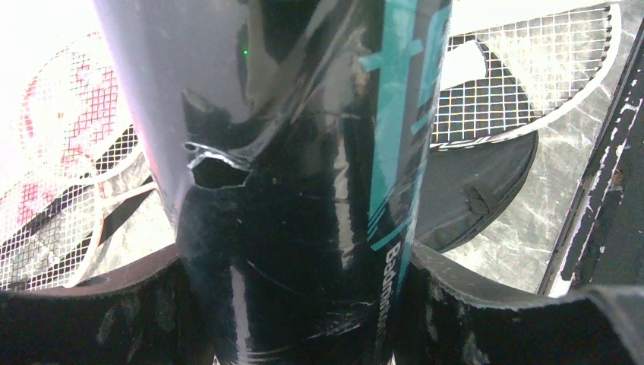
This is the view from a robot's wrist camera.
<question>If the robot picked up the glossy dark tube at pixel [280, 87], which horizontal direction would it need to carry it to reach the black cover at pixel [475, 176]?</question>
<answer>right</answer>
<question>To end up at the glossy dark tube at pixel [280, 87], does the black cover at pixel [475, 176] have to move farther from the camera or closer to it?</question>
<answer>closer</answer>
